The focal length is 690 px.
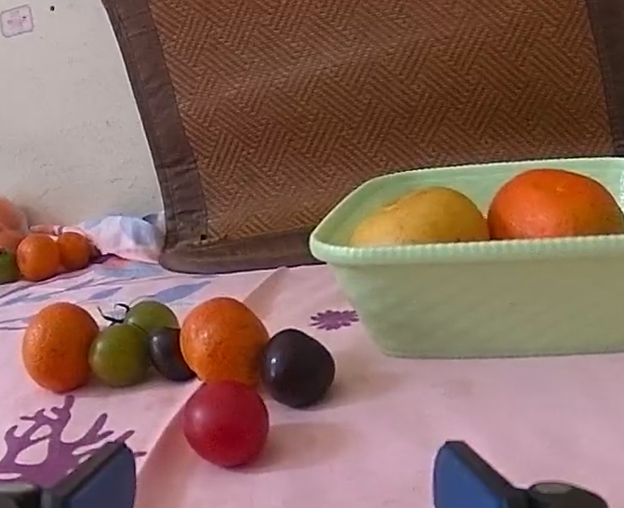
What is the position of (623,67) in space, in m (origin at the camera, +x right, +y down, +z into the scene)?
(0.229, -0.139, 0.461)

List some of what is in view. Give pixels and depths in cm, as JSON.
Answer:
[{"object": "yellow-orange round fruit", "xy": [418, 219], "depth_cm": 28.4}, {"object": "large orange", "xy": [556, 206], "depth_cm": 28.2}, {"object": "pale green rectangular plastic basin", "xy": [522, 288], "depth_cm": 25.8}]

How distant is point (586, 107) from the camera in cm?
47.5

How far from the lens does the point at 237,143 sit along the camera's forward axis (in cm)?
54.4

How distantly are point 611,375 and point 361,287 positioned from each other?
0.11 meters

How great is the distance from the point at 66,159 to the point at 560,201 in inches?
17.74

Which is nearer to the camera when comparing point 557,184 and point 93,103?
point 557,184

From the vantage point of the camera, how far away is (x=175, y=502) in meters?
0.22

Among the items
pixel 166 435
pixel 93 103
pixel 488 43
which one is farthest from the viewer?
pixel 93 103

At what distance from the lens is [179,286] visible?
0.45 m

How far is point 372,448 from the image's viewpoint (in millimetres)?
231

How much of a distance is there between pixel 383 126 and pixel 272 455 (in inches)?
13.01

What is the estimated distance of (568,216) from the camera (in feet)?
0.91

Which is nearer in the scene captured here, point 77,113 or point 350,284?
point 350,284

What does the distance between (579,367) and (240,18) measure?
1.232 feet

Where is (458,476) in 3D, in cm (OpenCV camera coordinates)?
(2.6, 3.9, 11.5)

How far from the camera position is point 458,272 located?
0.858ft

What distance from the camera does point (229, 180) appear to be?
555 mm
